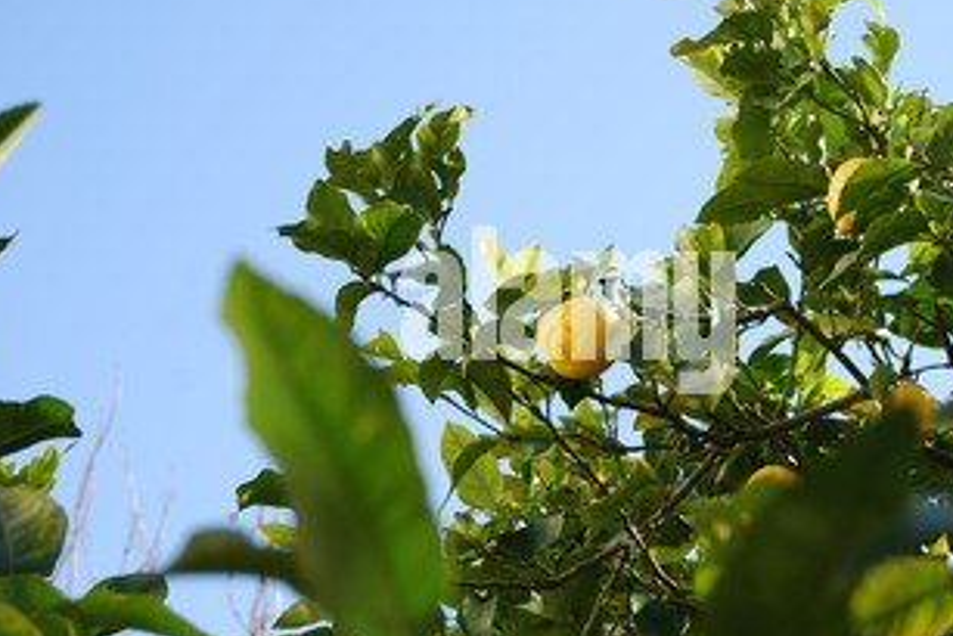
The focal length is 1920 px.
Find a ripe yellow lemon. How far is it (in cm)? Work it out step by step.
Pixel: (575, 339)
Endpoints: (575, 376), (578, 296)
Size in the image = √((578 - 575)² + (376 - 296)²) = 80 px
Real size ≈ 5.9 cm
Distance from the camera = focal length · real size / size in the image = 1920 · 5.9 / 80 = 141.6 cm
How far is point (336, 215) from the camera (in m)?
1.357
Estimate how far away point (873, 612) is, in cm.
69.7
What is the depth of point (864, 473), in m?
0.546
